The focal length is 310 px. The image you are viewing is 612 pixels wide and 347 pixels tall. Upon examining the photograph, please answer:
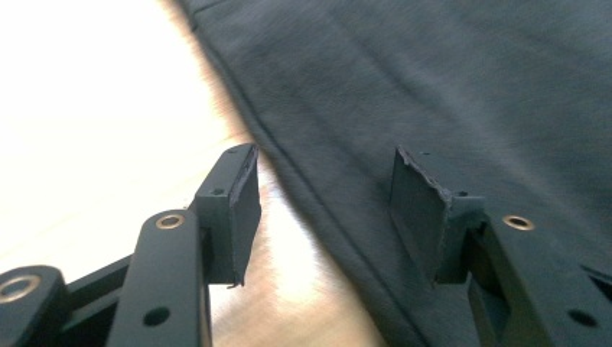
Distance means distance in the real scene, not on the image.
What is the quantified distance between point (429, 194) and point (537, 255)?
0.03 m

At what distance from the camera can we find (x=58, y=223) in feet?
0.42

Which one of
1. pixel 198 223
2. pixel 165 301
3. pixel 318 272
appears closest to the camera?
pixel 165 301

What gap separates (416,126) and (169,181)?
0.11m

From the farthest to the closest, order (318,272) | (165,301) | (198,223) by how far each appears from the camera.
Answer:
(318,272) → (198,223) → (165,301)

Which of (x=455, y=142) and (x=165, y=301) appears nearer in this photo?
(x=165, y=301)

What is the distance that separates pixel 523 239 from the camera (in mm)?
65

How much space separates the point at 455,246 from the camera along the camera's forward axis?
3.06 inches

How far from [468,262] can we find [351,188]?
5.7 centimetres

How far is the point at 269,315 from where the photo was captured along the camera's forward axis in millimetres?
122

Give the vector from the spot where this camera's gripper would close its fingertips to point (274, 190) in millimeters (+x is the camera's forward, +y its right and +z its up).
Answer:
(19, -23, -5)

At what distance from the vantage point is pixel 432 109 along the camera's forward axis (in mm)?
145

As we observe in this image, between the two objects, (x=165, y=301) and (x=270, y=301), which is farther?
(x=270, y=301)

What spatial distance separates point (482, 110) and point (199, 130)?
0.13 m

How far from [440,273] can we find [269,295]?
70mm

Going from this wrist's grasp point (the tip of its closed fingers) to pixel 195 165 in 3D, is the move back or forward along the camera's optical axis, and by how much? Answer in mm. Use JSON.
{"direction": "forward", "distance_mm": 28}

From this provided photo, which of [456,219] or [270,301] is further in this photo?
[270,301]

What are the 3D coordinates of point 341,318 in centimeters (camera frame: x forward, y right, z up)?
(10.8, 1.2, -5.0)

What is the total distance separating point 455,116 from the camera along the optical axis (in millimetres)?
142

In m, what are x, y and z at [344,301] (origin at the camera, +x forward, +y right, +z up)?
(0.111, 0.013, -0.045)

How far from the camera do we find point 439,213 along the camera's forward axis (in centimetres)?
7.8

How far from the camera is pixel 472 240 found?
0.07 meters

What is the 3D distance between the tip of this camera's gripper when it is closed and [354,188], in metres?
0.02

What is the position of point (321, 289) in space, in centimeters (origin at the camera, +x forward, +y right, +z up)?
(11.3, 0.5, -4.2)

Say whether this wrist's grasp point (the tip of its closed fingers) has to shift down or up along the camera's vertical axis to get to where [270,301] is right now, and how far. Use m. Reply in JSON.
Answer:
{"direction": "down", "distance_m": 0.049}

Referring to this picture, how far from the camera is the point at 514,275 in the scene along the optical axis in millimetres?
58
